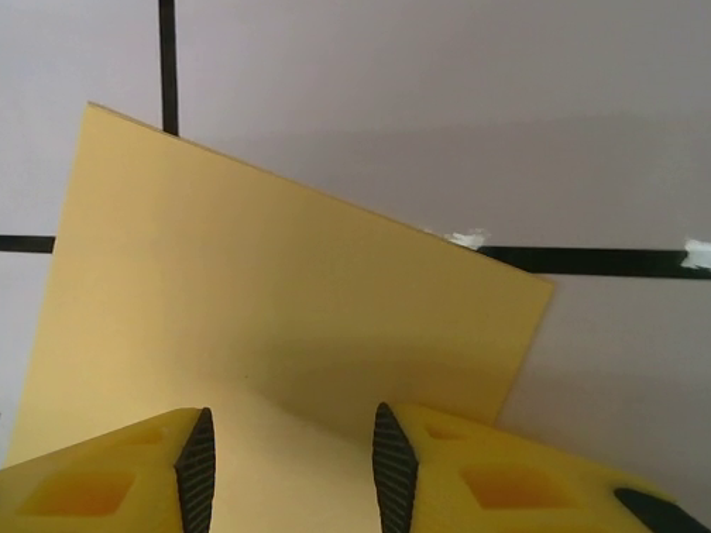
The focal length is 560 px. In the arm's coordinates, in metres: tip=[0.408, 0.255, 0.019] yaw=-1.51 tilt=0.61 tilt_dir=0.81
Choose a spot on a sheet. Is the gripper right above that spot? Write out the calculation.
Sheet: pixel (291, 477)
Going straight down, the gripper lands at: (313, 419)
Error right in the image ≈ -0.005 m
Error up in the image ≈ -0.012 m
Image right, in the arm's axes = (cos(yaw), sin(yaw)) = (cos(-1.51), sin(-1.51)) = (0.061, -0.998)
Image up, in the arm's axes = (-sin(yaw), cos(yaw)) = (0.998, 0.061)
Move = error right * image right + error up * image up = -0.005 * (0.061, -0.998) + (-0.012) * (0.998, 0.061) = (-0.012, 0.004) m
New position = tip + move = (0.408, 0.255) + (-0.012, 0.004) = (0.396, 0.259) m
Length of the move = sqrt((-0.012)^2 + 0.004^2) = 0.013 m
Lined up (within 0.02 m)? 0.013 < 0.02, so yes
